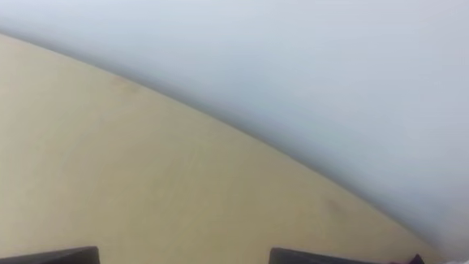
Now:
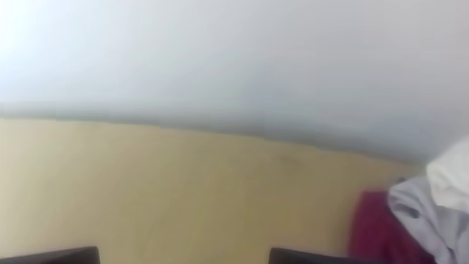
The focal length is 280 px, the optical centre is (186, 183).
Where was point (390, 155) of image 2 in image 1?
[399, 219]
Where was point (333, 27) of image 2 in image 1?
[414, 90]
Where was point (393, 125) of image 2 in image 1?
[415, 195]
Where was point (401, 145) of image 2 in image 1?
[412, 214]
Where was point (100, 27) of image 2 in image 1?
out of view
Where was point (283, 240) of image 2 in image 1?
out of view
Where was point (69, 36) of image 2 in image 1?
out of view
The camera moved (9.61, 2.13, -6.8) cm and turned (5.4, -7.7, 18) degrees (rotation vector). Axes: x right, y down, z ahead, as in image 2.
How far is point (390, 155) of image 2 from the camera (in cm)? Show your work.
Same point in image 1: (399, 219)
Lens distortion: too large to triangulate
Depth: about 46.5 cm
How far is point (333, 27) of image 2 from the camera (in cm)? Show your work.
Same point in image 1: (414, 90)
Lens distortion: too large to triangulate
Depth: about 32.9 cm
